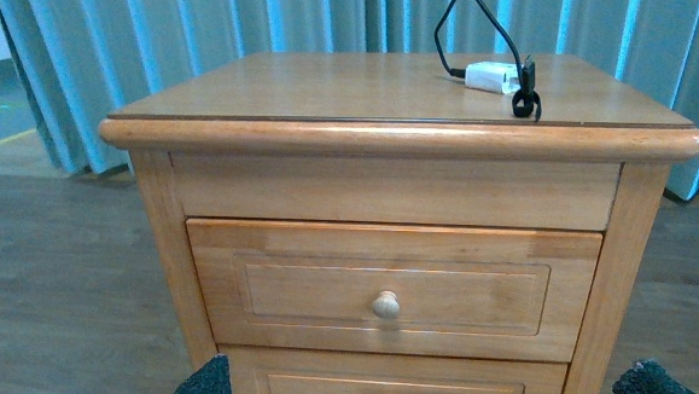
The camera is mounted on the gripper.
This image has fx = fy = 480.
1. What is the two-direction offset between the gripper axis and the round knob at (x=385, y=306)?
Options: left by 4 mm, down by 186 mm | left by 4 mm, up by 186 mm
left by 4 mm, down by 186 mm
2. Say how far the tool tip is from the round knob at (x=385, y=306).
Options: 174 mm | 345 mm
345 mm
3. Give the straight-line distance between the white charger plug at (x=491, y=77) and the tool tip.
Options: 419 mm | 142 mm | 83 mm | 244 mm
419 mm
